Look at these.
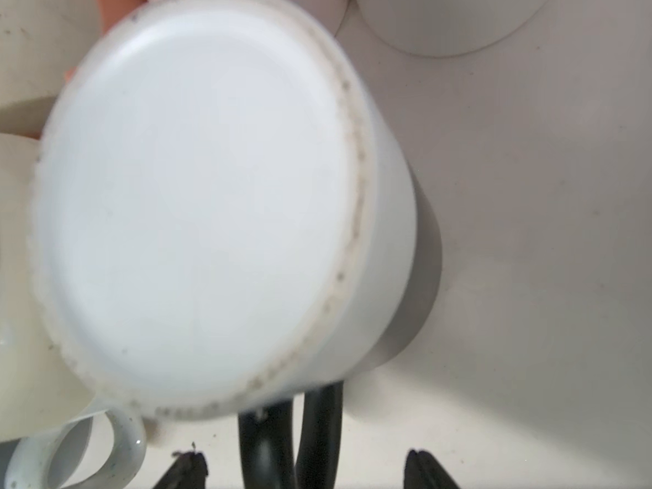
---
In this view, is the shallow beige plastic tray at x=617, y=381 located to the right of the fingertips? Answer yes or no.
Yes
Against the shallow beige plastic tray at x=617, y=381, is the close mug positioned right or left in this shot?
Left
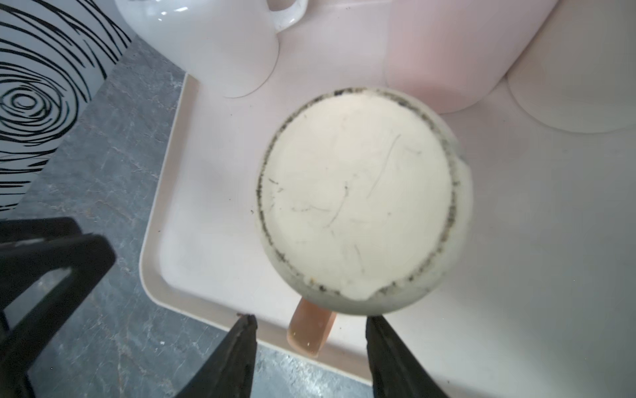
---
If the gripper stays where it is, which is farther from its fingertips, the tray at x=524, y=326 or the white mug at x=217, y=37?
The white mug
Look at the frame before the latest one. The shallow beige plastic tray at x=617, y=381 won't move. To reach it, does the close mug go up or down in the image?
Down
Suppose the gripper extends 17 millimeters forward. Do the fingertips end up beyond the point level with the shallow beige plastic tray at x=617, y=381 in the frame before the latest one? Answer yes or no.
No
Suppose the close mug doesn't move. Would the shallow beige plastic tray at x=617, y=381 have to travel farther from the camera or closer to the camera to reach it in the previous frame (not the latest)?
Closer
